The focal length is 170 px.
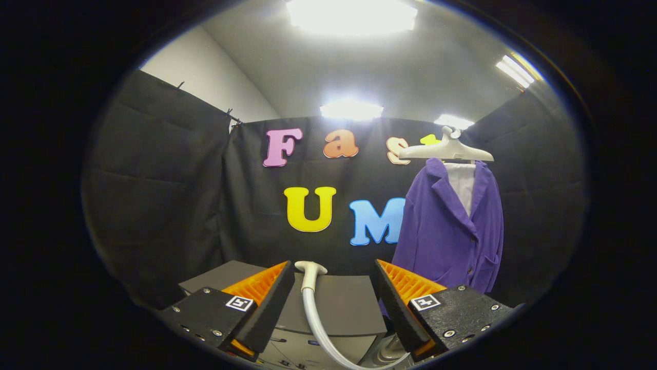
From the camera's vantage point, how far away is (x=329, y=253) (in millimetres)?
914

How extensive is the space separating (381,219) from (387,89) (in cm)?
227.2

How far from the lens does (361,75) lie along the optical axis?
1.693m

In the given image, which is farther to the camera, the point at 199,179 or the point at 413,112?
the point at 413,112

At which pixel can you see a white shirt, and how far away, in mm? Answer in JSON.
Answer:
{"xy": [462, 185], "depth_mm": 393}

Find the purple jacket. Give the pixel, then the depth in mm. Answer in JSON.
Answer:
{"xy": [441, 232], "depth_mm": 372}

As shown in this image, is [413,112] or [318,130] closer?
[318,130]

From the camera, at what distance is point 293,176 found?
39.22 inches

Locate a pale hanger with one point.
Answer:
(445,149)

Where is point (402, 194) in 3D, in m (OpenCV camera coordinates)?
(0.434, 0.020, 0.988)

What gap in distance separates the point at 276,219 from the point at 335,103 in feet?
7.939

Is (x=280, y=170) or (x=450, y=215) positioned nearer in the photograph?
(x=450, y=215)

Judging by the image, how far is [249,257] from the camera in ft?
2.876

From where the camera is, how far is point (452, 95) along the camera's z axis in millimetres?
1768

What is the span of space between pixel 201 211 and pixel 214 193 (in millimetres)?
174

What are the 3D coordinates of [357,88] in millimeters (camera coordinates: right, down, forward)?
(357, -1739, 2008)

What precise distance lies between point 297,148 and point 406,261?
943mm

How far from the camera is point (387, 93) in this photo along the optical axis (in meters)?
2.095

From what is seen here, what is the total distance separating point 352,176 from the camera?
1.018m

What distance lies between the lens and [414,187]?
428 millimetres
